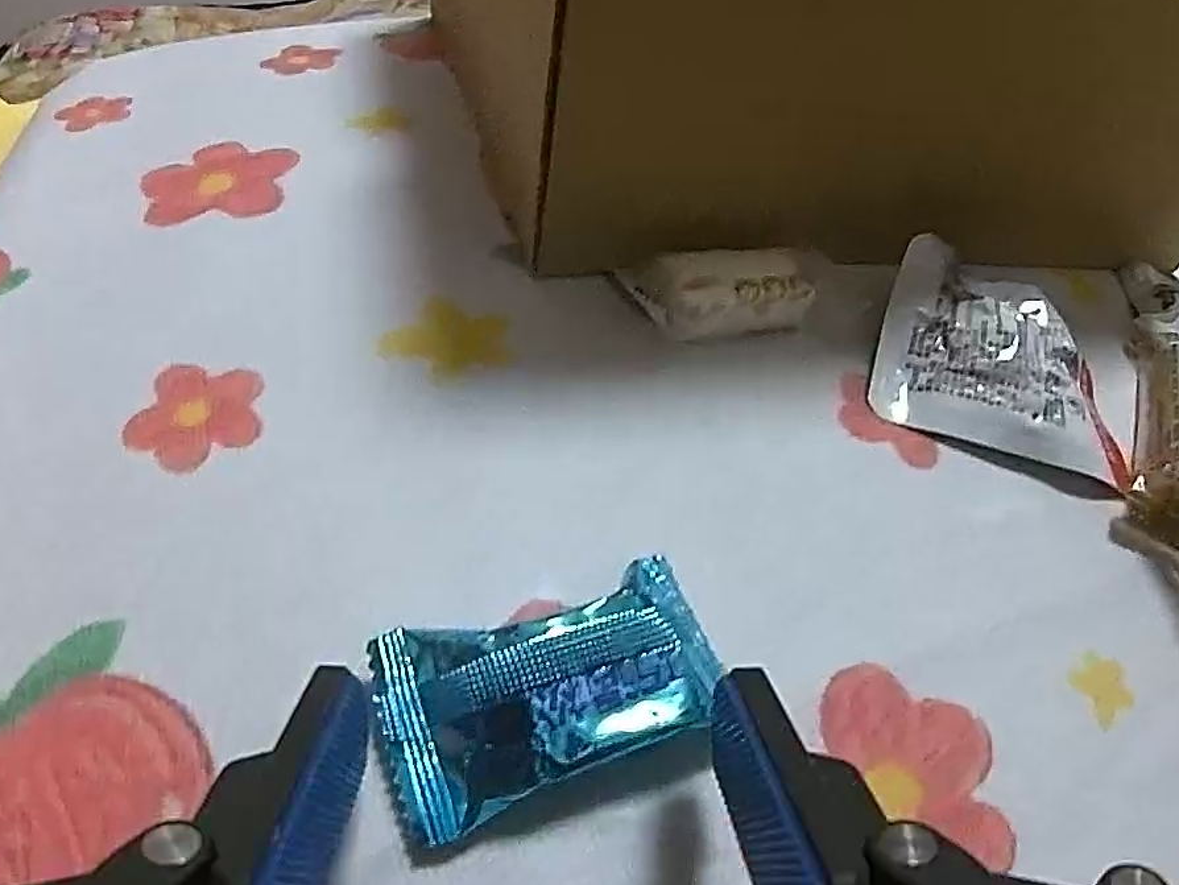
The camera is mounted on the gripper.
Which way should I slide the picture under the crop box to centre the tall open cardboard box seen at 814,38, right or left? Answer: left
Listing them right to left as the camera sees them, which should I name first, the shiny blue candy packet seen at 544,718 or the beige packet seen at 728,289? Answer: the beige packet
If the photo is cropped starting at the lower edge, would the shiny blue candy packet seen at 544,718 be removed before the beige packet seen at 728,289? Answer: yes
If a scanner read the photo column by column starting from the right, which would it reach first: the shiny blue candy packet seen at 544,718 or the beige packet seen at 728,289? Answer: the beige packet
